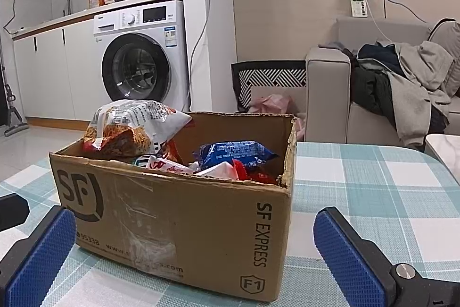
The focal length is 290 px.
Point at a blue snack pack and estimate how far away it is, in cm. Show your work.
Location: (253, 155)
Endpoints: (195, 156), (274, 153)
Span in the image = sqrt((274 - 195)**2 + (156 - 153)**2) = 79 px
Real span ~ 7.2 cm
Depth = focal length * real span / span in the image = 290 * 7.2 / 79 = 26.4 cm
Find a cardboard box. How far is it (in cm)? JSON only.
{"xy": [211, 234], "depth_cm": 17.9}
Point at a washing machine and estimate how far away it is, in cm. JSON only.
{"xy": [140, 42], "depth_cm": 162.1}
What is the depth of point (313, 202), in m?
0.314
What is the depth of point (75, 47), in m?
2.023
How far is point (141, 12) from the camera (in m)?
1.588
